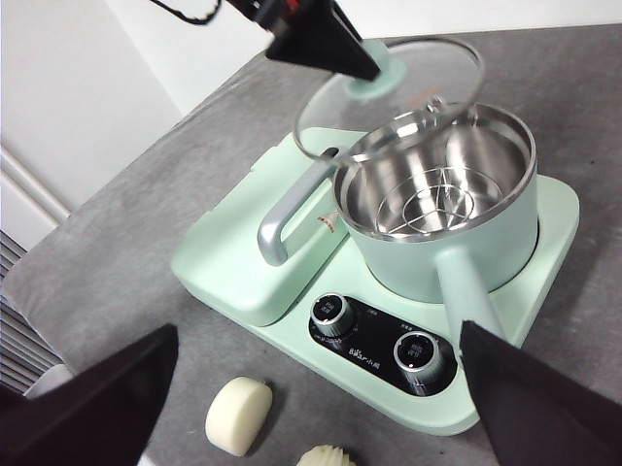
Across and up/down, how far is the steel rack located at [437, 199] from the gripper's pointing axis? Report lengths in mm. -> It's 95mm right and 31mm down.
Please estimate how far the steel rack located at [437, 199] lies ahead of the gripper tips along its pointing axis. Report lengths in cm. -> The steel rack located at [437, 199] is 23.3cm ahead.
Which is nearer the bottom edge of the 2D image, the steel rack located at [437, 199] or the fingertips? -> The fingertips are closer to the bottom edge than the steel rack located at [437, 199].
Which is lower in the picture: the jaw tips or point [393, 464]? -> In the picture, point [393, 464] appears lower than the jaw tips.
